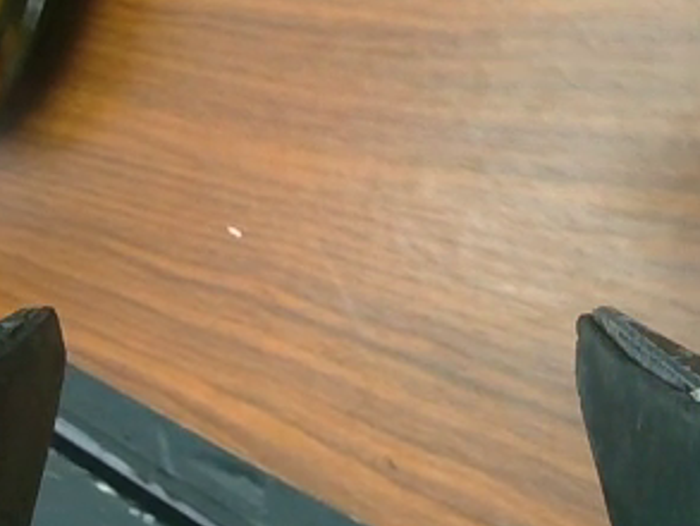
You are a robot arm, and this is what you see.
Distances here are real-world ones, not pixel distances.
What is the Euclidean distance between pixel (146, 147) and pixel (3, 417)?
19.5 cm.

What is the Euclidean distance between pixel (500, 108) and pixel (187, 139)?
11.4 cm.

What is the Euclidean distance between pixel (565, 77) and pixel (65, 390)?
23.7 cm.

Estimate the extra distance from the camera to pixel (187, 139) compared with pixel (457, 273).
6.0 cm.

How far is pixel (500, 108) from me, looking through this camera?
21.8 cm.

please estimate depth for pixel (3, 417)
12.3 cm.

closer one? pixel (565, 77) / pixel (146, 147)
Pixel (565, 77).

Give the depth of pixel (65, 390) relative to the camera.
36.0 cm.

